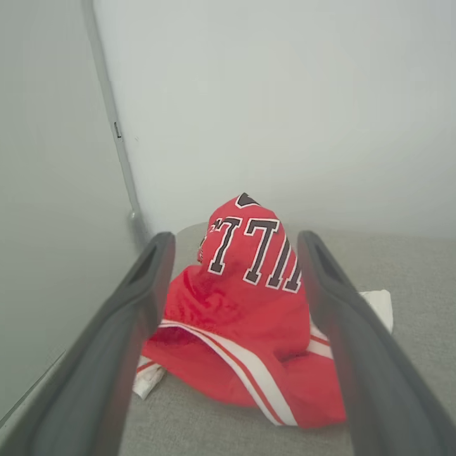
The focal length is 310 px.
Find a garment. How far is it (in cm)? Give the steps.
Position in the image: (238, 342)
Endpoints: (238, 405), (278, 220)
Size in pixels = √((278 - 238)² + (405 - 220)²) = 189 px
Real size ≈ 14.6 cm
Depth = focal length · real size / size in pixels = 310 · 14.6 / 189 = 23.9 cm
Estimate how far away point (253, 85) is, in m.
0.590
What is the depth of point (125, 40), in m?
0.617
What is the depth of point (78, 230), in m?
0.635
